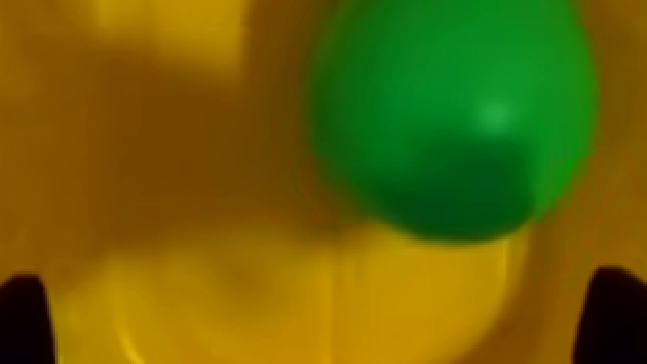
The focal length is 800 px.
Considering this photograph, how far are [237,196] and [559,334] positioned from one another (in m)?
0.100

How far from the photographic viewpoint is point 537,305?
22.7 centimetres

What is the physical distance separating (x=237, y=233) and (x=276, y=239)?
11 mm

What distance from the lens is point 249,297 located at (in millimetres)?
224

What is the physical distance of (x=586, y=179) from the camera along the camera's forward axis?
21.0 centimetres

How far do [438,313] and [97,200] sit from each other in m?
0.103

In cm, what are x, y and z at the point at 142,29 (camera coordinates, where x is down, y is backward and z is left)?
(-3.9, -19.7, 4.6)

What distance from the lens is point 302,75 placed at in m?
0.205

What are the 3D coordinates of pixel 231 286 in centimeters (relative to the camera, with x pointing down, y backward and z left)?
(3.0, -22.3, 2.6)

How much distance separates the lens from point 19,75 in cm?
17.1

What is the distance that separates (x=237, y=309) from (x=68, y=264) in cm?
5.1

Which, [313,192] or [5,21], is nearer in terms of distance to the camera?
[5,21]

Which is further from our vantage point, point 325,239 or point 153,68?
point 325,239

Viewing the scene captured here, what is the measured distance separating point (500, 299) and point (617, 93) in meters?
0.072

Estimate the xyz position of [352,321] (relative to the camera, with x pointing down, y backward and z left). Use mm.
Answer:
(41, -230, -8)

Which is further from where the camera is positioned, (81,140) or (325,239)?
(325,239)

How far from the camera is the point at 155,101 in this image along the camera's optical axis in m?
0.203

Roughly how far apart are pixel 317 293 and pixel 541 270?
0.065 m

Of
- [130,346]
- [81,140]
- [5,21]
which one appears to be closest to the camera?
[5,21]

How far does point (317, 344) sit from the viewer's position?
0.754 ft

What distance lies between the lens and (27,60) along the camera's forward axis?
0.570ft

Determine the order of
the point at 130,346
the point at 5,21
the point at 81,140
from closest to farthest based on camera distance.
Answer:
1. the point at 5,21
2. the point at 81,140
3. the point at 130,346

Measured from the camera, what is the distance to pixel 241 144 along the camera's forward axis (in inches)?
8.29
